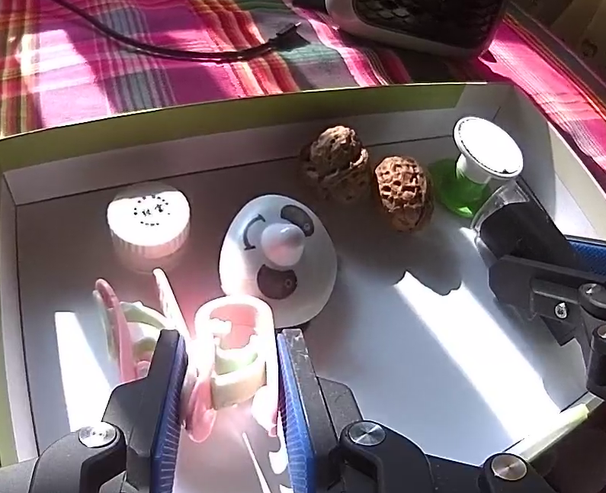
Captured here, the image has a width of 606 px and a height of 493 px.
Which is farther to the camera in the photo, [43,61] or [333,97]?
[43,61]

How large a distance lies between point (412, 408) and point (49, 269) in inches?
5.17

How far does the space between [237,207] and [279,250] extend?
1.59 inches

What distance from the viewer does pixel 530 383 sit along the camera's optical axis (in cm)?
16.2

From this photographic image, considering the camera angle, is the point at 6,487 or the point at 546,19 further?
the point at 546,19

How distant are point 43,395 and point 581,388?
19.9 cm

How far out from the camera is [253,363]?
11.9 centimetres

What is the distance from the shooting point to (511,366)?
0.164 meters

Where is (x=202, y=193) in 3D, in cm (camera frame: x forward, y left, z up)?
(17.7, 3.9, 2.0)

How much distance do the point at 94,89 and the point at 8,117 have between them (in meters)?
0.044

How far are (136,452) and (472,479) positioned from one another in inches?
2.34

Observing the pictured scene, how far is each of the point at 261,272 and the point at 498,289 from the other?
9.5 centimetres

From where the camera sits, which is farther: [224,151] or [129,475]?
[224,151]

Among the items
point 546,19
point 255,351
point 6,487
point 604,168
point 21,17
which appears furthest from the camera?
point 546,19

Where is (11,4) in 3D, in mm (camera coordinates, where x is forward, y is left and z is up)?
(238, 188, 162)

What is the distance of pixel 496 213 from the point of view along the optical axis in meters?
0.178

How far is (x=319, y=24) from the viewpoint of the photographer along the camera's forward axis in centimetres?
27.8

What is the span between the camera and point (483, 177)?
0.603ft

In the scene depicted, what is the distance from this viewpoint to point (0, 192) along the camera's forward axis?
0.133 meters

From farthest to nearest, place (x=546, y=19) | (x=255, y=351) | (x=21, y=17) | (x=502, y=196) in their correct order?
1. (x=546, y=19)
2. (x=21, y=17)
3. (x=502, y=196)
4. (x=255, y=351)

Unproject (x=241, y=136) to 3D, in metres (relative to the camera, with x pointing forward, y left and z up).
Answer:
(0.176, 0.023, 0.042)

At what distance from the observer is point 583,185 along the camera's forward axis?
19.4cm

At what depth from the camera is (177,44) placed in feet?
0.778
